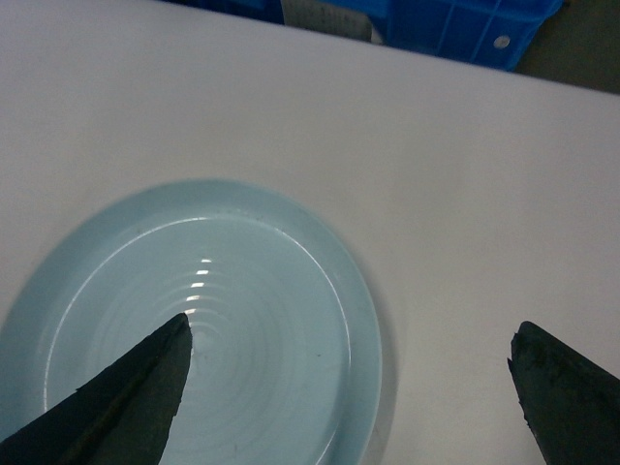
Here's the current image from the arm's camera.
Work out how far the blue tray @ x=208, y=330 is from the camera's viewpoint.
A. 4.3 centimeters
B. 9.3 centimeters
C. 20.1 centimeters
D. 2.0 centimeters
C. 20.1 centimeters
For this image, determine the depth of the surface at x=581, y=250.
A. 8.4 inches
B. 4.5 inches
A. 8.4 inches
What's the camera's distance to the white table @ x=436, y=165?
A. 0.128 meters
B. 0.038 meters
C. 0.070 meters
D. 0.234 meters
D. 0.234 meters
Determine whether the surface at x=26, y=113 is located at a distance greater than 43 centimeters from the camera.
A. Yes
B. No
B. No
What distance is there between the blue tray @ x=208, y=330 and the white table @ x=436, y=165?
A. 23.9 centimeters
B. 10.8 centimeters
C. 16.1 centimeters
C. 16.1 centimeters
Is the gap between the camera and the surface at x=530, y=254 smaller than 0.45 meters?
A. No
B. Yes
B. Yes
